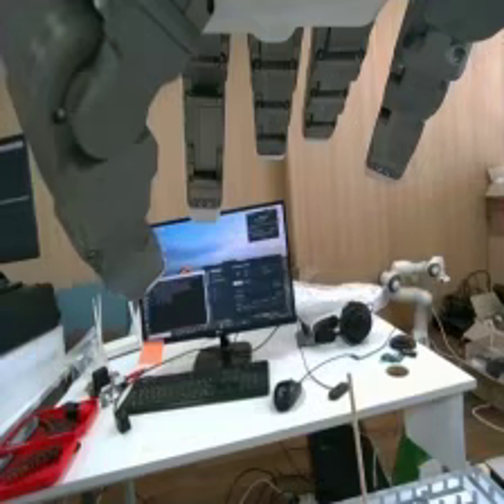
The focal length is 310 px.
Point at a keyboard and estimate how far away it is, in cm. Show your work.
Position in the image: (154, 394)
Opposite edges: (125, 398), (268, 378)
Size in pixels = √((268 - 125)² + (398 - 378)²) = 144 px
Real size ≈ 43.2 cm
Depth = focal length × real size / size in pixels = 310 × 43.2 / 144 = 93.0 cm
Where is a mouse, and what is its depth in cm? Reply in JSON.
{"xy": [286, 394], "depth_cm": 78.6}
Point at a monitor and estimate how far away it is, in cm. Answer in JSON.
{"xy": [228, 275], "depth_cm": 106.6}
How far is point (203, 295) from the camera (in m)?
1.07
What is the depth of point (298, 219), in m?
2.60
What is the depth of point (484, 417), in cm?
184.0
